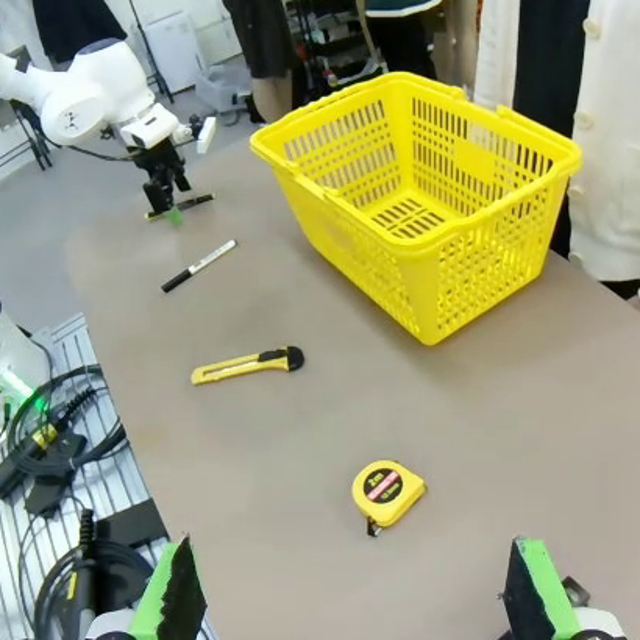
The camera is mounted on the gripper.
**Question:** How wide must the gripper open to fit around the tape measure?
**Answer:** Around 6.0 centimetres.

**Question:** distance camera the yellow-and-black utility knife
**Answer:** Around 67.7 centimetres.

